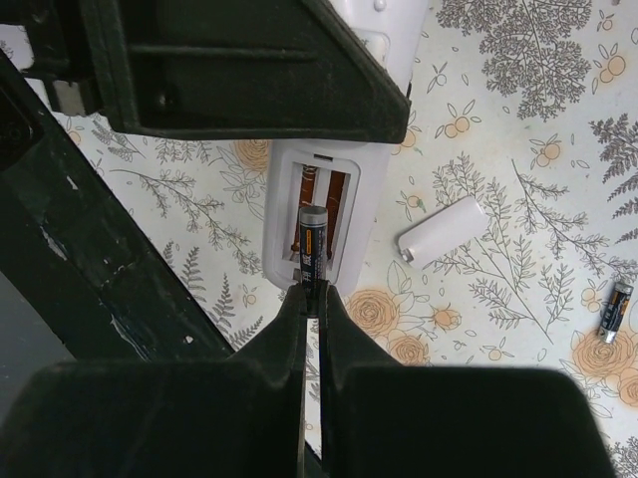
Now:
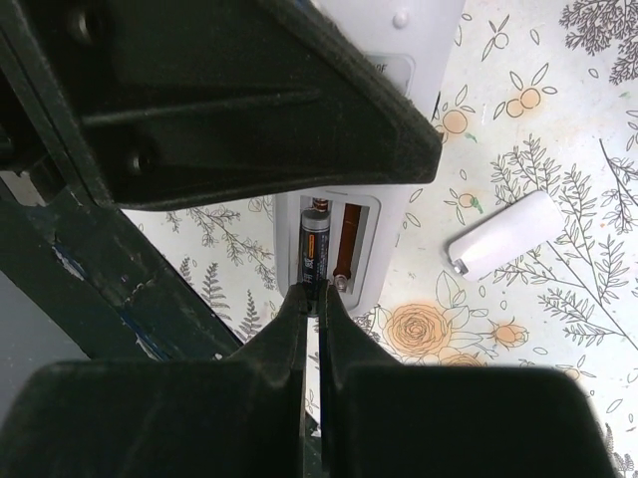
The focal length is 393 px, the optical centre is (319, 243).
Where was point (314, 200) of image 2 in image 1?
[304, 169]
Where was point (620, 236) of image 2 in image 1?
[529, 236]
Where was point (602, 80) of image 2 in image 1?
[512, 115]
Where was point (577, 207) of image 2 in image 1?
[497, 211]
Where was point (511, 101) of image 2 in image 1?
[448, 125]
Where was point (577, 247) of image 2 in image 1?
[498, 244]
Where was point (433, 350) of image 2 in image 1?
[383, 332]
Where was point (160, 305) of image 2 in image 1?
[139, 287]
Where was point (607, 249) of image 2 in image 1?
[519, 246]
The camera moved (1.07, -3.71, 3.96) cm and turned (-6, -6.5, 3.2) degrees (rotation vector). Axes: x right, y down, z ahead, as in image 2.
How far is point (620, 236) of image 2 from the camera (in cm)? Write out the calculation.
Same point in image 1: (529, 236)
Lens distortion: small
With the camera's turn undone = (529, 236) rotated by (6, 6.5, -3.2) degrees = (591, 179)
Shift in y = 179 − 236 = -57 px
Pixels from centre = 179 − 243 = -64 px
Depth = (focal length × move down − pixels from centre × move ahead) ÷ shift = (393 × (-3.71) − (-64) × 3.96) ÷ (-57) = (-1458.03 − (-253.44)) ÷ (-57) = -1204.59 ÷ (-57) = 21.1 cm
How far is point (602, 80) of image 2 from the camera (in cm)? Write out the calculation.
Same point in image 1: (512, 115)
Lens distortion: small
With the camera's turn undone = (512, 115) rotated by (6, 6.5, -3.2) degrees = (572, 44)
Shift in y = 44 − 80 = -36 px
Pixels from centre = 44 − 243 = -199 px
Depth = (focal length × move down − pixels from centre × move ahead) ÷ shift = (393 × (-3.71) − (-199) × 3.96) ÷ (-36) = (-1458.03 − (-788.04)) ÷ (-36) = -669.99 ÷ (-36) = 18.6 cm
